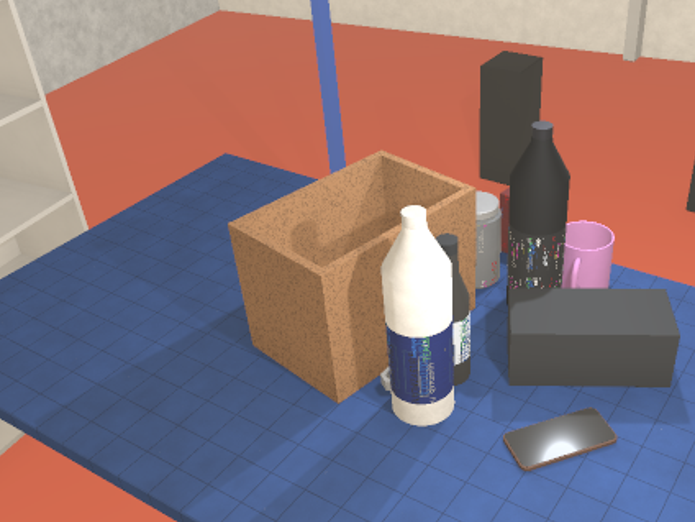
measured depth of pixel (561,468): 996 mm
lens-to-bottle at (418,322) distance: 989 mm
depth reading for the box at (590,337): 1067 mm
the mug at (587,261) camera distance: 1247 mm
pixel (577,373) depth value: 1105 mm
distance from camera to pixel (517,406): 1098 mm
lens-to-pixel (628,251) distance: 2637 mm
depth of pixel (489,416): 1088 mm
